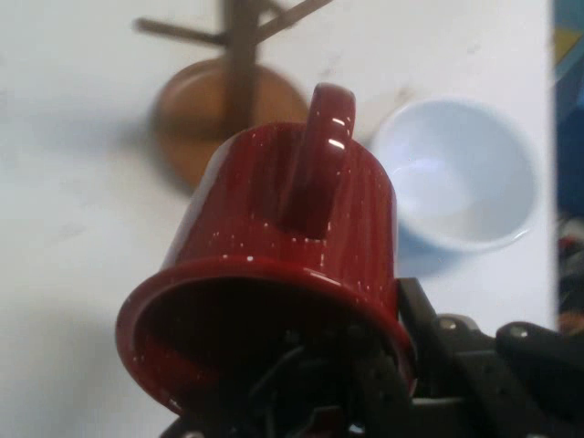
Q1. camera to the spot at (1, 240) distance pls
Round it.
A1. around 17 in

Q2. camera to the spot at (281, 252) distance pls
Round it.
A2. around 5 in

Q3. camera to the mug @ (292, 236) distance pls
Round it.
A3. around 6 in

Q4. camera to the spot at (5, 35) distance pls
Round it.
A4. around 20 in

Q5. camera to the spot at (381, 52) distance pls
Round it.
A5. around 22 in

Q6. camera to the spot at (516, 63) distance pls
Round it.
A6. around 23 in

